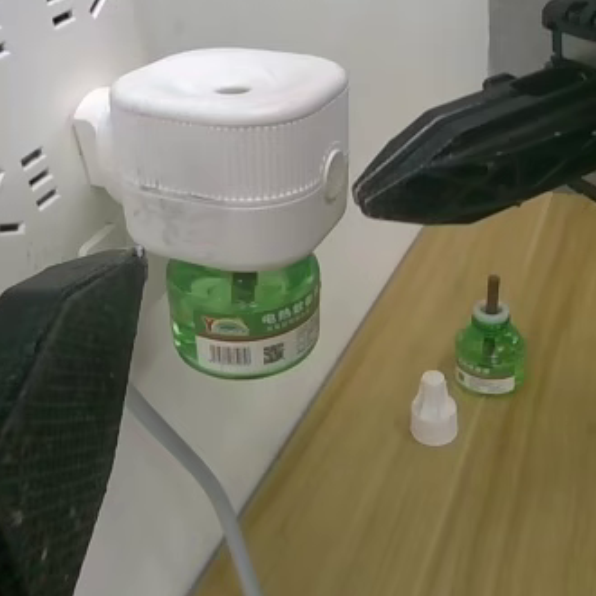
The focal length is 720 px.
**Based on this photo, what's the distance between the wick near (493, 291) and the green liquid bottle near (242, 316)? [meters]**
Close to 0.261 meters.

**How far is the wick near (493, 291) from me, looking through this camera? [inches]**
Looks like 16.2 inches.

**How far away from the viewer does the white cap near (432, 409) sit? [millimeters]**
I'd estimate 385 millimeters.

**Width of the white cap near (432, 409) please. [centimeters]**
I'd put it at 2.4 centimeters.

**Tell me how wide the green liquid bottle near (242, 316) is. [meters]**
0.038 meters or so.

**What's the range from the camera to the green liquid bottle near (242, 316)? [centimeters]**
About 17.7 centimeters.

